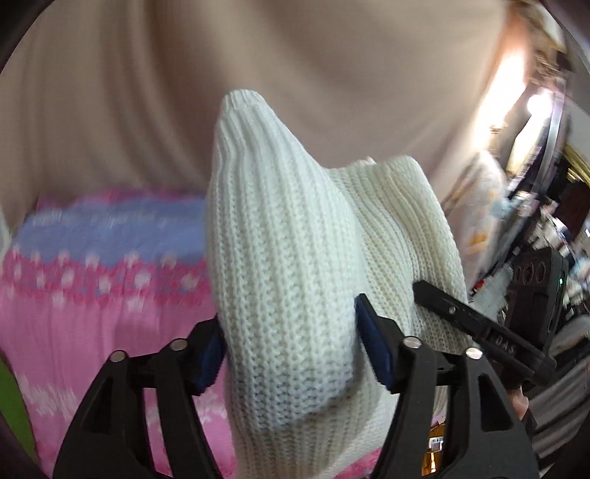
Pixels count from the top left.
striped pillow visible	no
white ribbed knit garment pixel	(280, 236)
